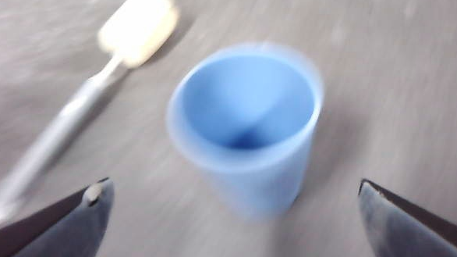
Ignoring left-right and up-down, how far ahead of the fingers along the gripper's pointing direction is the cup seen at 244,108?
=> Roughly 4.6 in.
